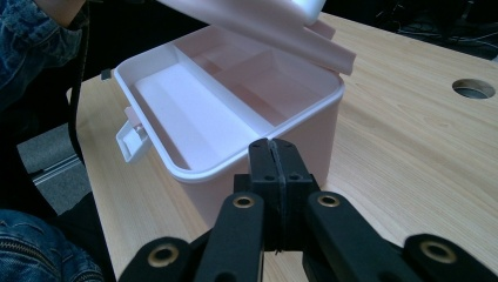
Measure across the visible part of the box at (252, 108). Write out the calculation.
Actual size ≈ 19.9 cm
Edge pixels: (126, 156), (338, 77)
Apparent size = √((338 − 126)² + (156 − 77)²) = 226 px
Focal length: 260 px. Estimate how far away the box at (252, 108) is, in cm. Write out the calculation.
Distance from the camera = focal length × actual size / apparent size = 260 × 19.9 / 226 = 22.9 cm
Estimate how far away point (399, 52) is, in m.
0.457
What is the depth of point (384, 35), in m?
0.505
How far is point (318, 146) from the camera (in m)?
0.233
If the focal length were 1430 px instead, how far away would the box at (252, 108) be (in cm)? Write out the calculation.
Distance from the camera = focal length × actual size / apparent size = 1430 × 19.9 / 226 = 125.9 cm
